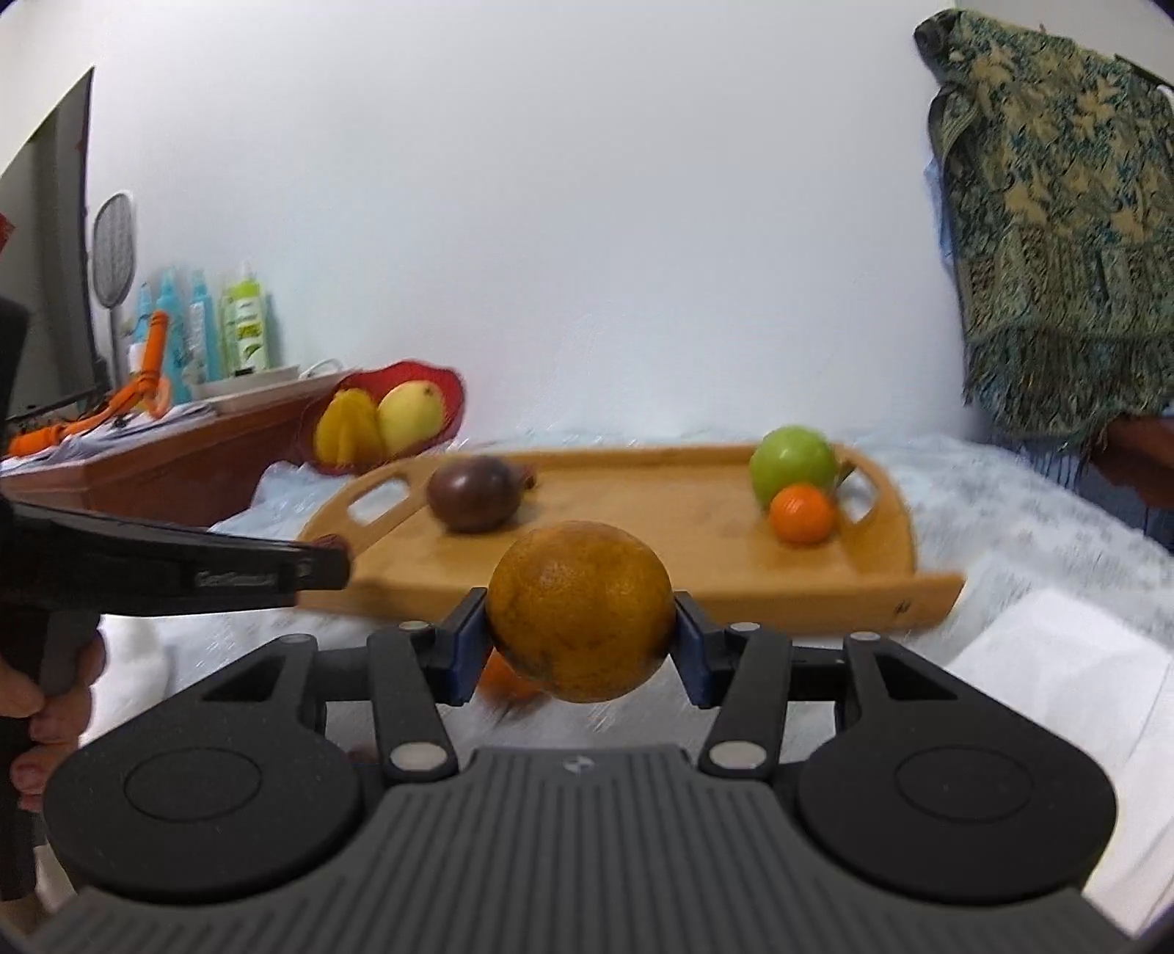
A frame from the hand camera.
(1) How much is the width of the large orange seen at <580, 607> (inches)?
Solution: 1.6
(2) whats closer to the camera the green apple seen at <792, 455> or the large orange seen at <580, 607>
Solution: large orange
